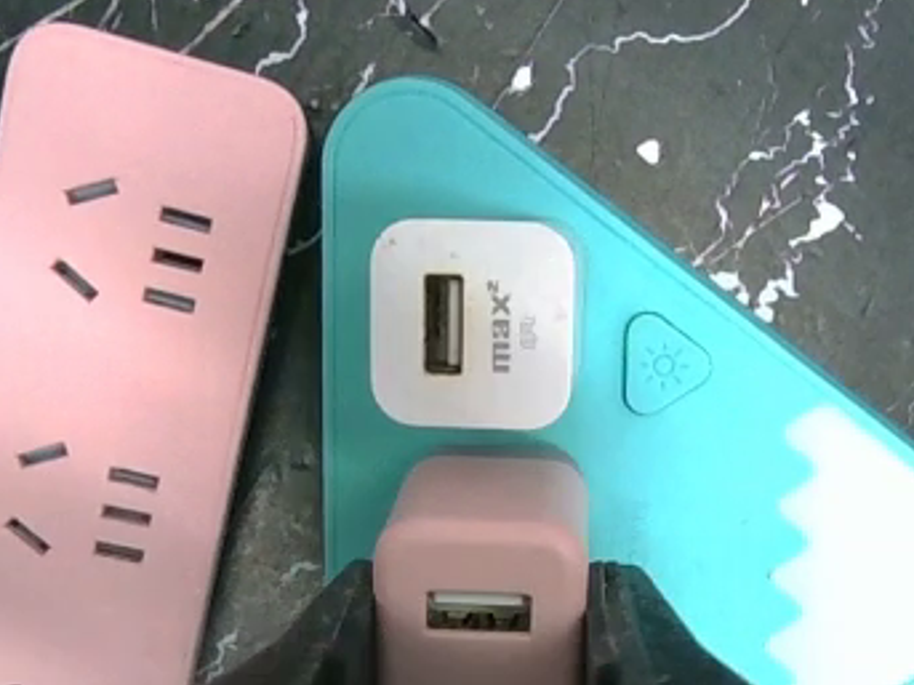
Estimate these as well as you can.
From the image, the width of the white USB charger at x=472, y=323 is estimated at 1.0 inches.
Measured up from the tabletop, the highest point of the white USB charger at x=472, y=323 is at 2.7 inches.
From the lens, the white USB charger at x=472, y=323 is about 5.1 inches away.
